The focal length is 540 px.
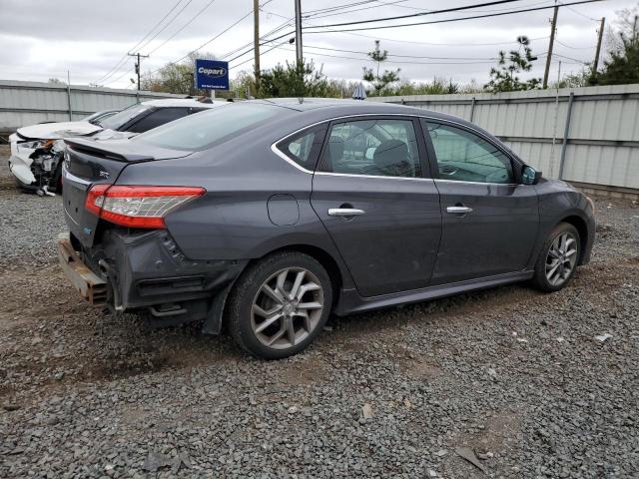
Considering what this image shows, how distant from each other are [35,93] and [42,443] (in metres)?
21.7

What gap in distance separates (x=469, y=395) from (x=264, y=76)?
50.9 ft

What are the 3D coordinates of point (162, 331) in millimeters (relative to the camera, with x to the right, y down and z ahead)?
(-1125, 661, 3830)

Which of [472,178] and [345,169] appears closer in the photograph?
[345,169]

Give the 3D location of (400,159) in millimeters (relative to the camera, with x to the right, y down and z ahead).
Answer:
(589, -582, 3873)

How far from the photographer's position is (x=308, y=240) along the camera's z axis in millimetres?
3334

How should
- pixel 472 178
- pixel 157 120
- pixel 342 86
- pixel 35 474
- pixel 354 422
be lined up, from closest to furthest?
pixel 35 474, pixel 354 422, pixel 472 178, pixel 157 120, pixel 342 86

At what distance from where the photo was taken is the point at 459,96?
591 inches

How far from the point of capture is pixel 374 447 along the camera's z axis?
2686 millimetres

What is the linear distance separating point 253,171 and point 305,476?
1710 mm

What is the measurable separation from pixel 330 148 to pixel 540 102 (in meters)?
11.0

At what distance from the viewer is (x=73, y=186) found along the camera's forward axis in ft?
11.3

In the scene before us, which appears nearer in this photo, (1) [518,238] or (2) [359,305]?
(2) [359,305]

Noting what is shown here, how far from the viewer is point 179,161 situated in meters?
3.09

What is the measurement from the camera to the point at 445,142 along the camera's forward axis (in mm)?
4133

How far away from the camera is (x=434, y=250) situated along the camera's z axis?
401cm

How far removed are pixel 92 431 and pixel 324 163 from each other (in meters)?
2.04

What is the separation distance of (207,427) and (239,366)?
67cm

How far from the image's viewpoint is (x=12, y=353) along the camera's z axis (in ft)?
11.3

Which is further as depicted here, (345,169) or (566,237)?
(566,237)

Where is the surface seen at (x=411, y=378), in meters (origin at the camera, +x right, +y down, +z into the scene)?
(0.58, 0.88, 3.39)

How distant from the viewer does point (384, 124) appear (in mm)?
3850

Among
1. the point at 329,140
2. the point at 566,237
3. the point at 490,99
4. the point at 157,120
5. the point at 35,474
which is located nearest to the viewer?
the point at 35,474
